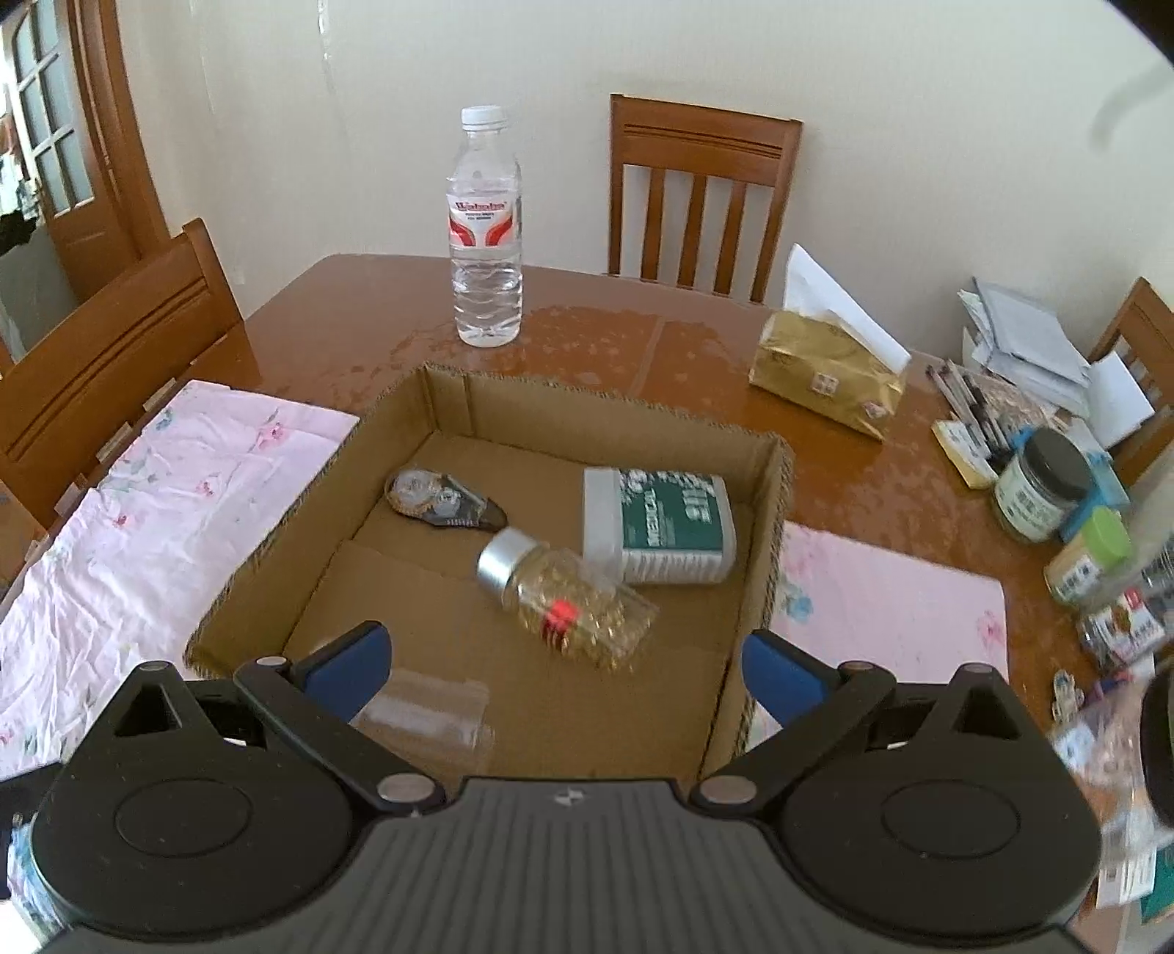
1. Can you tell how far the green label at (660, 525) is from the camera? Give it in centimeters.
28.4 cm
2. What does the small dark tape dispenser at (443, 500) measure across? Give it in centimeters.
3.3 cm
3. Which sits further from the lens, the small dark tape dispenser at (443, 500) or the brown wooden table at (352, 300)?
the brown wooden table
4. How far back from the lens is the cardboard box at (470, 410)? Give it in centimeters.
36.7 cm
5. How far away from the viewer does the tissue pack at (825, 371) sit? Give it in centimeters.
39.7 cm
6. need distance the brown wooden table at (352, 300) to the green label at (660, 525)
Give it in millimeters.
467 mm
